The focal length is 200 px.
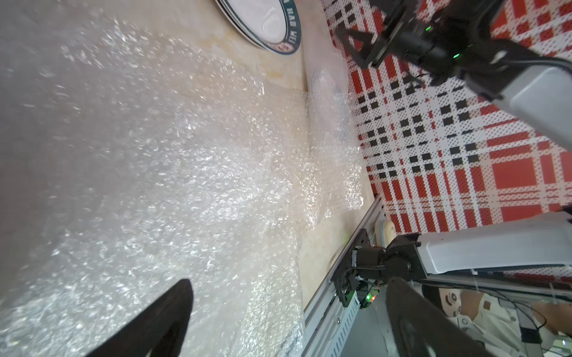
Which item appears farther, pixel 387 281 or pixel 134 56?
pixel 387 281

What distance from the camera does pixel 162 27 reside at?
23.4 cm

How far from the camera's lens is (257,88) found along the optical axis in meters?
0.336

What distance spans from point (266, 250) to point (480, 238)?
333 millimetres

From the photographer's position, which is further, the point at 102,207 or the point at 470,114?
the point at 470,114

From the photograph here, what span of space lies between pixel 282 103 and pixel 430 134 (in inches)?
18.66

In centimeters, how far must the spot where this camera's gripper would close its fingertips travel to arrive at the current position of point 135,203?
16.8

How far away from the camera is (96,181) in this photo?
167 millimetres

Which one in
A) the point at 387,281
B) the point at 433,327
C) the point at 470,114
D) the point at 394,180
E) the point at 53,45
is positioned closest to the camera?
the point at 433,327

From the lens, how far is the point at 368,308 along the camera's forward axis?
0.493m

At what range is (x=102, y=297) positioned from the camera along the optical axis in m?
0.158

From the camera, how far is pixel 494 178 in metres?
0.528

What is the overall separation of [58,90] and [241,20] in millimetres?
246

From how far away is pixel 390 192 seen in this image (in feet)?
2.284

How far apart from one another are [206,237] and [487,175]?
0.700 meters

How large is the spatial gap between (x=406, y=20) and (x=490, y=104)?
0.387 metres

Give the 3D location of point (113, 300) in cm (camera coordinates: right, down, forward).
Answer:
(-14.2, 9.4, 16.2)

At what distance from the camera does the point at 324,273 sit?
390mm

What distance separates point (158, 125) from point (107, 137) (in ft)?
0.144

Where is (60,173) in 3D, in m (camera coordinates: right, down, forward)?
(-0.174, -0.002, 0.153)

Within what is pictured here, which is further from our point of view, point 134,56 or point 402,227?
point 402,227

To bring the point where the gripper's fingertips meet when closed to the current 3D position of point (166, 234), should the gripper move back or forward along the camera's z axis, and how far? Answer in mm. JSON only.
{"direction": "forward", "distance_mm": 102}

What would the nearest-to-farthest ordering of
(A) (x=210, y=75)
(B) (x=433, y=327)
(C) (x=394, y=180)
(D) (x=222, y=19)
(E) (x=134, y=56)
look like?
(B) (x=433, y=327) → (E) (x=134, y=56) → (A) (x=210, y=75) → (D) (x=222, y=19) → (C) (x=394, y=180)

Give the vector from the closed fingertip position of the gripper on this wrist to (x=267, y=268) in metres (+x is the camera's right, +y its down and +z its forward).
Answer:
(-0.030, 0.071, 0.187)

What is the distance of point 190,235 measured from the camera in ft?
0.700

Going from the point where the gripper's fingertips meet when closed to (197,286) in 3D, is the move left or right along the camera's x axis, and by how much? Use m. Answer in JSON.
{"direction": "left", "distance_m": 0.095}

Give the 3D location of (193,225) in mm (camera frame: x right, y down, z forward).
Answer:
(-103, 50, 217)
